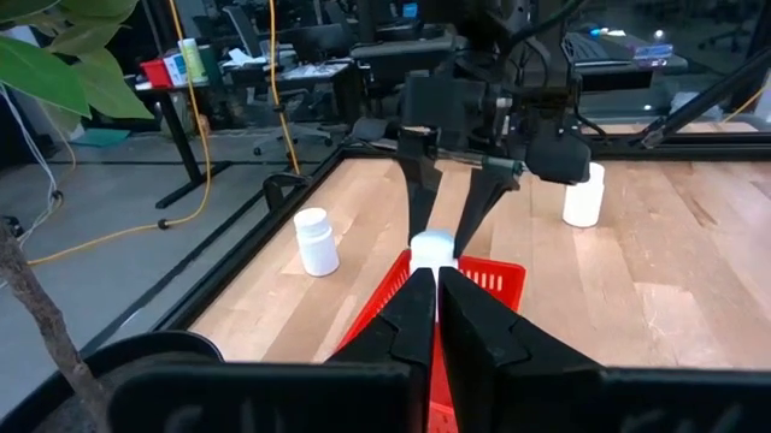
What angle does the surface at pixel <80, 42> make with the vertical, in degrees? 25 degrees
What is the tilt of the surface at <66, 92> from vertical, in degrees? 44 degrees
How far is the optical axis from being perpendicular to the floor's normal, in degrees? 31 degrees
